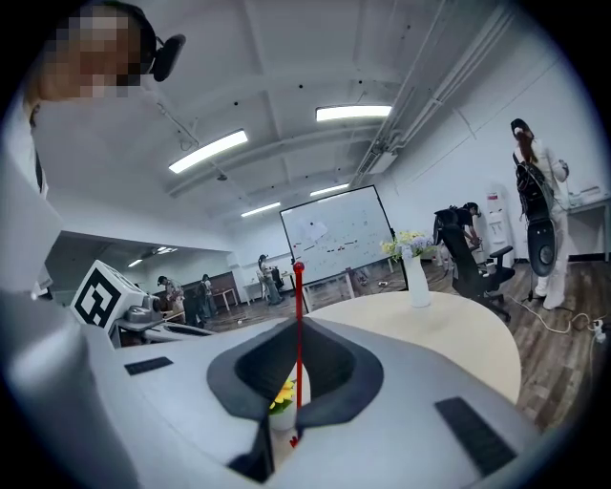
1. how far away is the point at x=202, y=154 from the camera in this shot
It's roughly 1.46m from the lens.
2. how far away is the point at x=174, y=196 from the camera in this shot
It's roughly 2.57m from the lens.
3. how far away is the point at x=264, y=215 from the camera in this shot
It's roughly 4.76m from the lens.
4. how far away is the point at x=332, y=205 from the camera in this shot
It's roughly 1.58m from the lens.
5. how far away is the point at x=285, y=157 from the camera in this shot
It's roughly 2.92m from the lens.
